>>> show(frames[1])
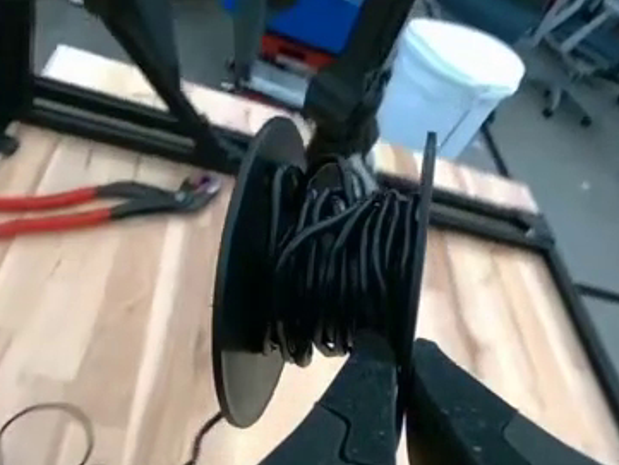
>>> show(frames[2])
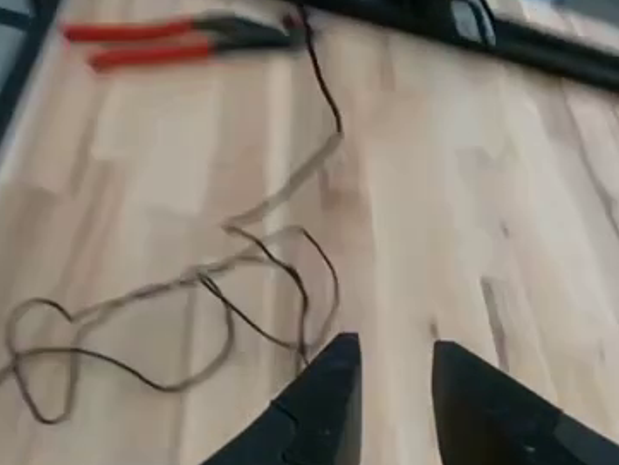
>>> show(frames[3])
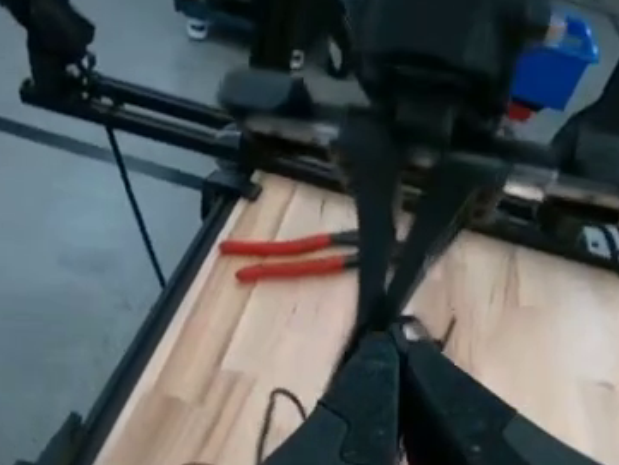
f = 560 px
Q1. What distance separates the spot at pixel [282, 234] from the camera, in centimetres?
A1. 57.5 centimeters

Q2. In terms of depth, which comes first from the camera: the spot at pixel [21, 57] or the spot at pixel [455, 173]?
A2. the spot at pixel [455, 173]

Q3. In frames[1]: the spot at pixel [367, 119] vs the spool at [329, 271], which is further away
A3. the spot at pixel [367, 119]

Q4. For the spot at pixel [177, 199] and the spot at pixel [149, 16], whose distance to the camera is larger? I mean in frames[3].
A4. the spot at pixel [149, 16]

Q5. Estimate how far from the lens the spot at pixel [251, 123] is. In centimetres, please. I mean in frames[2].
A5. 48.3 centimeters

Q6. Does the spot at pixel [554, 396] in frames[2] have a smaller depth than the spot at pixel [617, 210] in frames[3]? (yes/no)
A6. no

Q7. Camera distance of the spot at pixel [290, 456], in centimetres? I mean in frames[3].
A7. 6.0 centimeters

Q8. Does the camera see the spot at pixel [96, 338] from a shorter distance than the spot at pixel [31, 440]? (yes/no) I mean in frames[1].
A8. no

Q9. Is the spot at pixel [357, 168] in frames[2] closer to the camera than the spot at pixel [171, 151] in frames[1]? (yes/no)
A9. yes

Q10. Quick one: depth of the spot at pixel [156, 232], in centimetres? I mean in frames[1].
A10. 59.3 centimeters

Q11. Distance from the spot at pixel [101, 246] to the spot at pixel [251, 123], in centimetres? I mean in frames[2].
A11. 17.3 centimeters

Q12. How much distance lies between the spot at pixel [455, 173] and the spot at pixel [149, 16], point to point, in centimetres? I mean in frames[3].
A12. 268.0 centimeters

